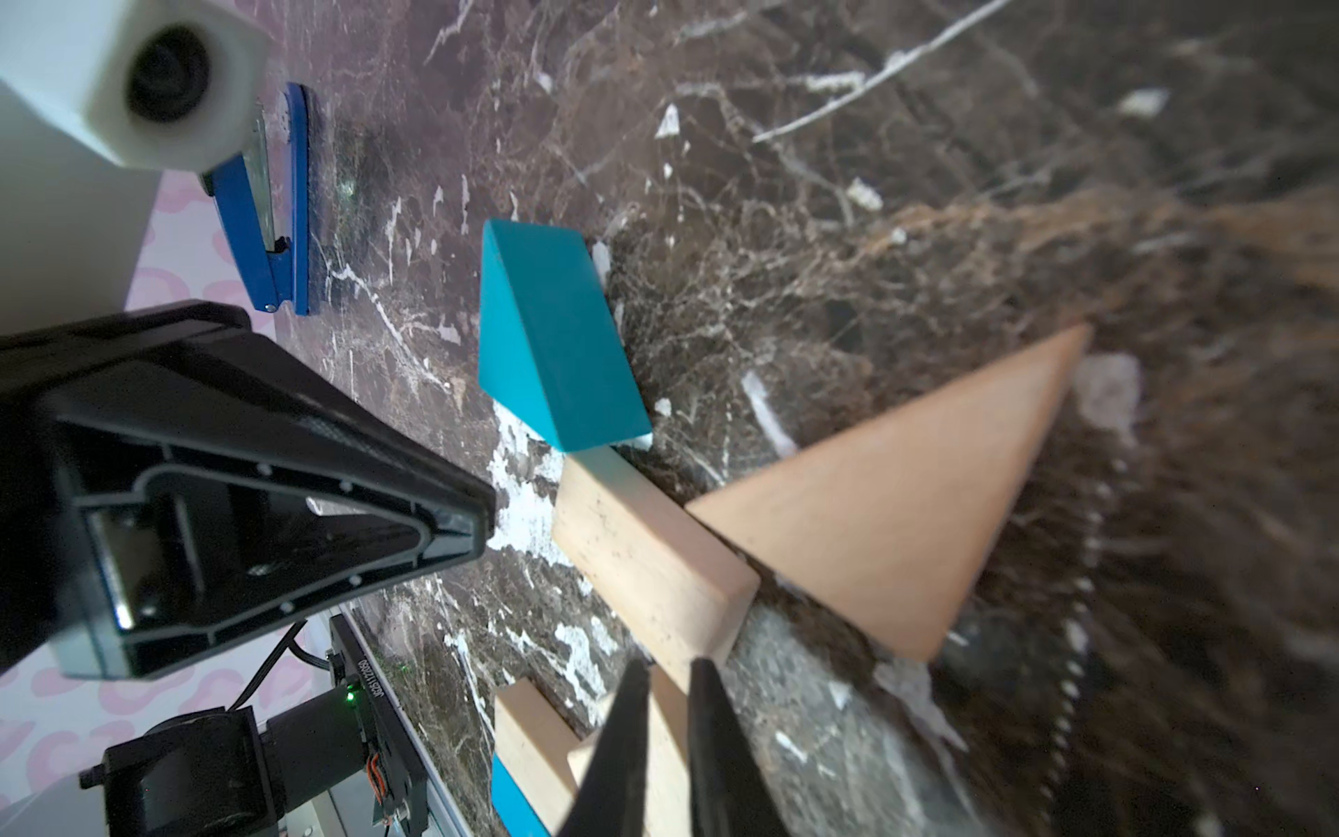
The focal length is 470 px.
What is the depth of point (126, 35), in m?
0.080
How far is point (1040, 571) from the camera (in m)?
0.072
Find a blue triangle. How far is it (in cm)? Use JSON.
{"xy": [555, 370], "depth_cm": 11.0}
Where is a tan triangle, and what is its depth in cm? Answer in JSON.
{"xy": [872, 518], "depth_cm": 5.9}
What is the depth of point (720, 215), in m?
0.102
